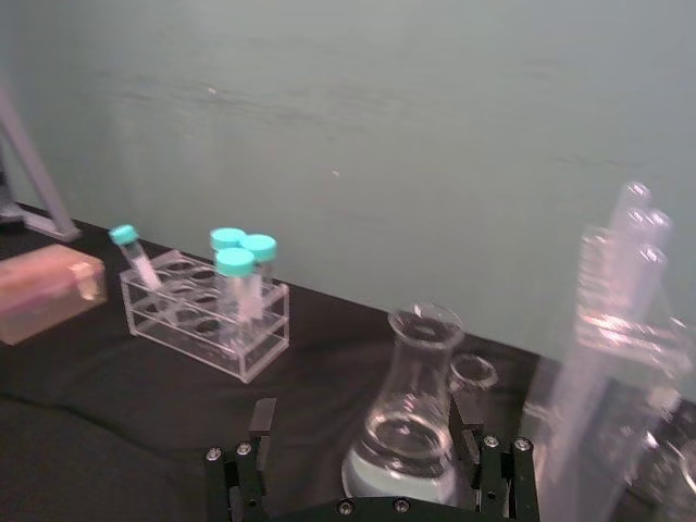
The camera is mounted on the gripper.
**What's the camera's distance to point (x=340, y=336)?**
496 millimeters

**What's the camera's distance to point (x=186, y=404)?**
384 millimeters

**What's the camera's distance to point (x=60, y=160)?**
1280 millimeters

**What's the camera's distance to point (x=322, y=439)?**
359 millimeters

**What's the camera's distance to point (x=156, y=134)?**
1076 millimeters

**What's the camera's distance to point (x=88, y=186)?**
1276 millimeters

